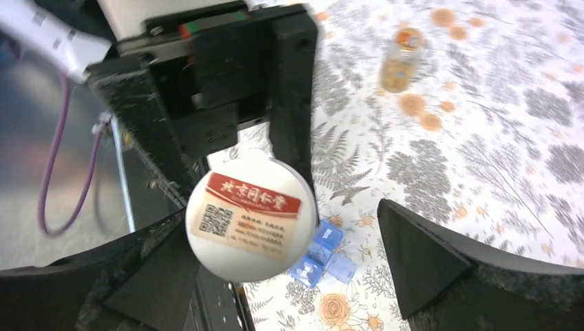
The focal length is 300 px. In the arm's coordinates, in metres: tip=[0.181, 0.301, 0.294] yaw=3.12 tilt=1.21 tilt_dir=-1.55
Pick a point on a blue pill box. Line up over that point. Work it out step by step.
Blue pill box: pixel (319, 262)
Going straight down, the gripper lands at: (293, 205)
Gap right in the picture: about -0.001 m
Gap up in the picture: about -0.020 m
Picture right, in the arm's axes = (cos(yaw), sin(yaw)) = (cos(3.12), sin(3.12)) = (-1.000, 0.022)
Picture up, in the arm's axes = (-sin(yaw), cos(yaw)) = (-0.022, -1.000)
Move = gap right * picture right + gap up * picture up = -0.001 * (-1.000, 0.022) + (-0.020) * (-0.022, -1.000) = (0.001, 0.020) m
Target = tip + move = (0.181, 0.301) + (0.001, 0.020) = (0.182, 0.321) m
Length of the move = sqrt(0.001^2 + 0.020^2) = 0.02002 m
Lined up to begin with (within 0.02 m)? 0.02002 >= 0.02, so no
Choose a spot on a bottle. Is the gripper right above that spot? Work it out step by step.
Bottle: pixel (404, 49)
Going straight down, the gripper lands at: (293, 205)
Gap right in the picture: about 0.126 m
Gap up in the picture: about 0.247 m
Picture right, in the arm's axes = (cos(yaw), sin(yaw)) = (cos(3.12), sin(3.12)) = (-1.000, 0.022)
Picture up, in the arm's axes = (-sin(yaw), cos(yaw)) = (-0.022, -1.000)
Move = gap right * picture right + gap up * picture up = 0.126 * (-1.000, 0.022) + 0.247 * (-0.022, -1.000) = (-0.131, -0.244) m
Target = tip + move = (0.181, 0.301) + (-0.131, -0.244) = (0.050, 0.057) m
Length of the move = sqrt((-0.131)^2 + (-0.244)^2) = 0.277 m
Lined up (within 0.02 m)? 0.277 >= 0.02, so no
